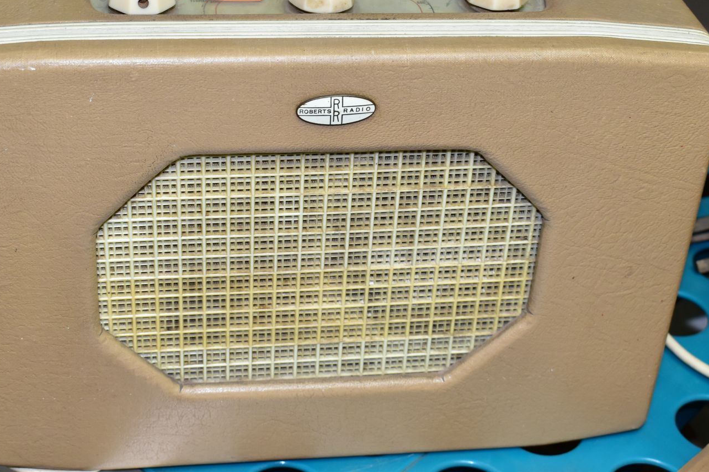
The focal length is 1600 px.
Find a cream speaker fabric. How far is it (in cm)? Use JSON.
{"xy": [314, 264], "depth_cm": 65.1}
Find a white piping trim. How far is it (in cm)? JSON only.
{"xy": [296, 31], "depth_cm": 61.3}
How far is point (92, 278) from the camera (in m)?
0.634
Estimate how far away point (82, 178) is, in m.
0.612
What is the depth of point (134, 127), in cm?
60.5
